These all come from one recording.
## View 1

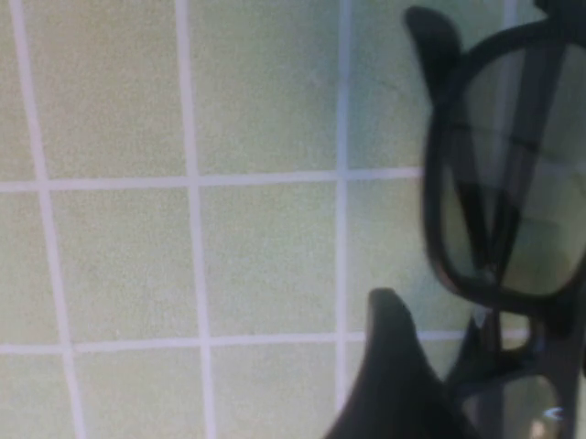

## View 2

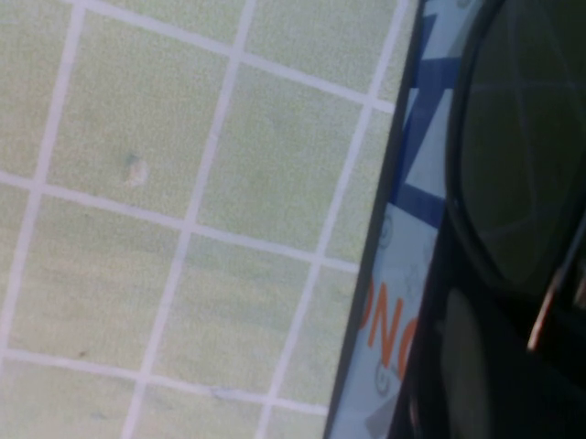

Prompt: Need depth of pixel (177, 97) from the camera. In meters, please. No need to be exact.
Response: ~0.15 metres

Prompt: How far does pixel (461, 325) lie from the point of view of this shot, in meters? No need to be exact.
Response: ~0.10 metres

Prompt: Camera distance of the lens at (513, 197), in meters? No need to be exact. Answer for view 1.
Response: ~0.16 metres

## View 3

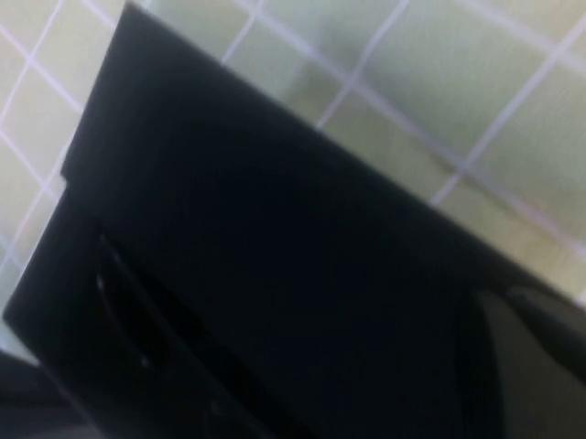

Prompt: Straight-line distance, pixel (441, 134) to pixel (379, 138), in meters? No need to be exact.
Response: ~0.02 metres

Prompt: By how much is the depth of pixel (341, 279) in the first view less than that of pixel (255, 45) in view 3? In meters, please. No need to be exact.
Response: 0.04 metres

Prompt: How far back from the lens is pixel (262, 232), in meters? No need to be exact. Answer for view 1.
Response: ~0.17 metres

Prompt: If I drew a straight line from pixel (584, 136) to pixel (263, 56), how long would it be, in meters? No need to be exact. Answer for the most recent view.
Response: ~0.11 metres

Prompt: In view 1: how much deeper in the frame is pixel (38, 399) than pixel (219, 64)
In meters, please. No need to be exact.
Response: ~0.02 metres

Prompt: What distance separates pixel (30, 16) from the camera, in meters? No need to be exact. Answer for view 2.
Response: ~0.13 metres

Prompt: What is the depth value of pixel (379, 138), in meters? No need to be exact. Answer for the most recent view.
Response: ~0.18 metres

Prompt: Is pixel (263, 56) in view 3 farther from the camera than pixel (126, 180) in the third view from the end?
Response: Yes

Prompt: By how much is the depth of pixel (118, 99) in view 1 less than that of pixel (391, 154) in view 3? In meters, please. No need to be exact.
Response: 0.03 metres

